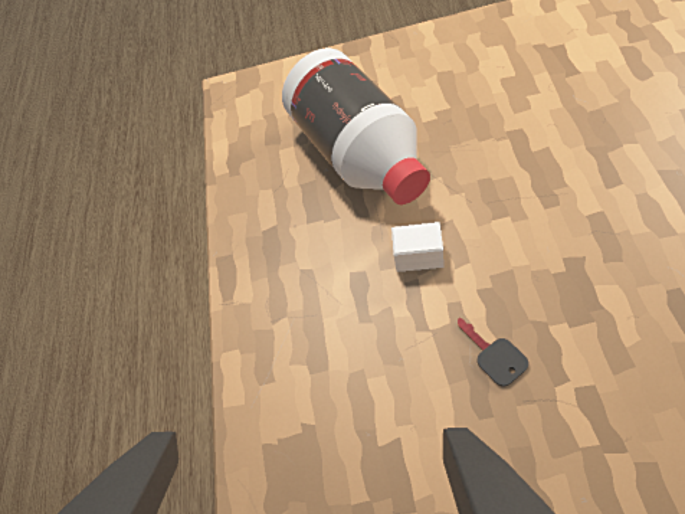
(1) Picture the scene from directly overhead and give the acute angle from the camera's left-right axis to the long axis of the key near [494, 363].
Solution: 53°
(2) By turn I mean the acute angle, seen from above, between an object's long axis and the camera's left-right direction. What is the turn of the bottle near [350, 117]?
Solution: 59°
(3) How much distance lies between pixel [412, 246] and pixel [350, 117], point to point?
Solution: 0.097 m
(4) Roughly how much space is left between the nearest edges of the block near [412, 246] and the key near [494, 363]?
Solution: 0.038 m
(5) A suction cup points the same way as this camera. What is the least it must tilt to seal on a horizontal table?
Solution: 32°
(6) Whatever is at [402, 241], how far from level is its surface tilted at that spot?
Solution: 1°
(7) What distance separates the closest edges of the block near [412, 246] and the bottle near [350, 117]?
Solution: 0.018 m
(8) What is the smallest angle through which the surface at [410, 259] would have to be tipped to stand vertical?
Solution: 2°
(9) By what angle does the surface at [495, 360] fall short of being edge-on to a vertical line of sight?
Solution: 90°
